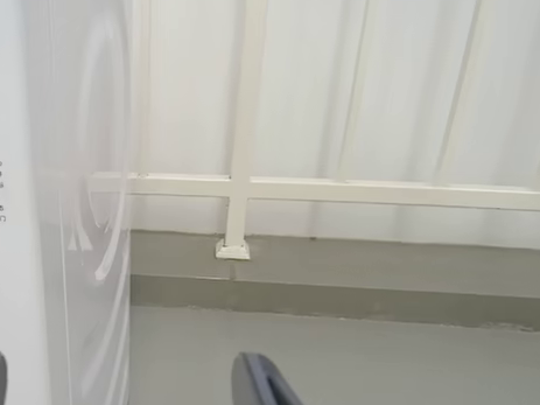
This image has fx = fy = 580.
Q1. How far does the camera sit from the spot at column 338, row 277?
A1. Roughly 1124 mm from the viewpoint.

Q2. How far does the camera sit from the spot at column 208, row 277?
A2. Roughly 1058 mm from the viewpoint.

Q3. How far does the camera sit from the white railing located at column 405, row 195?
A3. Roughly 1165 mm from the viewpoint.

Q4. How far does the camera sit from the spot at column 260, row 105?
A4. Roughly 1136 mm from the viewpoint.

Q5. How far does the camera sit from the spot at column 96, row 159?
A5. Roughly 444 mm from the viewpoint.

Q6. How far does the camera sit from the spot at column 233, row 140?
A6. Roughly 1092 mm from the viewpoint.

